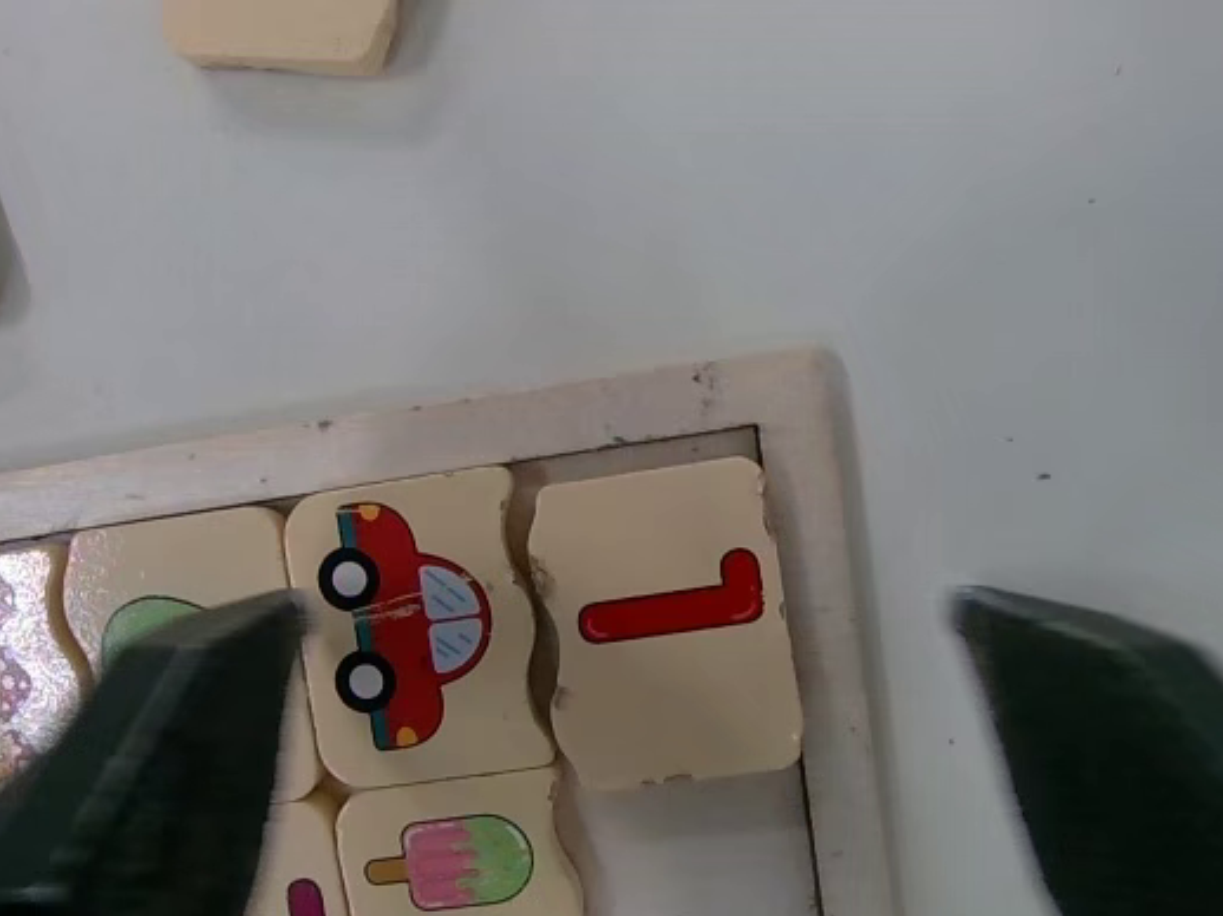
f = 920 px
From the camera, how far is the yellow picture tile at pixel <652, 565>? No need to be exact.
around 4in

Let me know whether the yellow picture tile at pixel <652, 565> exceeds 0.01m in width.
yes

